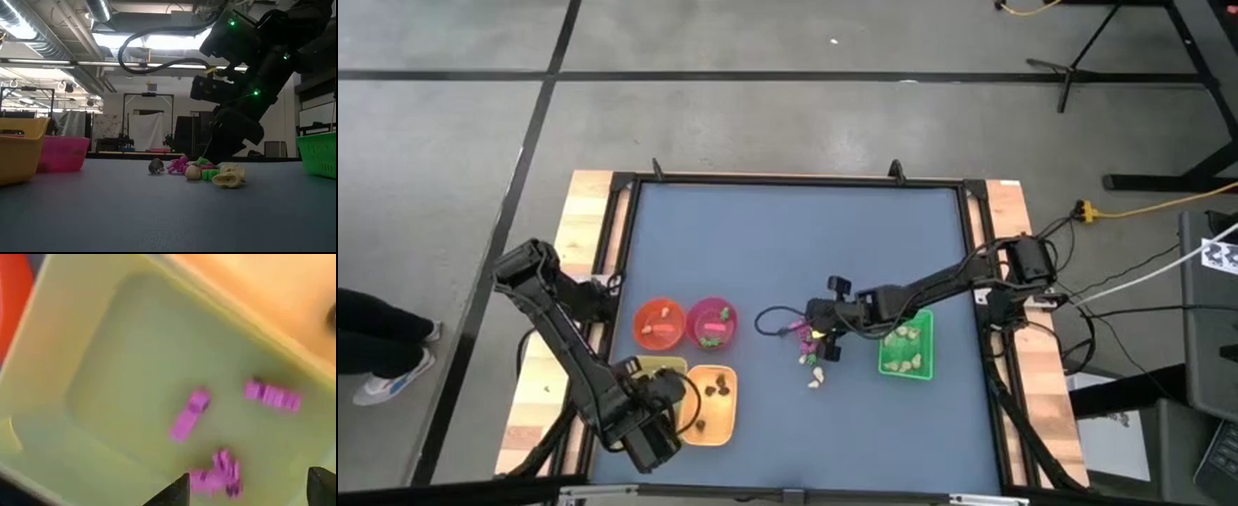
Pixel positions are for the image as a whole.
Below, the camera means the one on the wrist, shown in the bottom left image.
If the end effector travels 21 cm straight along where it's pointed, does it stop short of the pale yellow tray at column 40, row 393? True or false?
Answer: false
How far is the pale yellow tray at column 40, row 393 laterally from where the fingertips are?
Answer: 11.1 cm to the left, approximately.
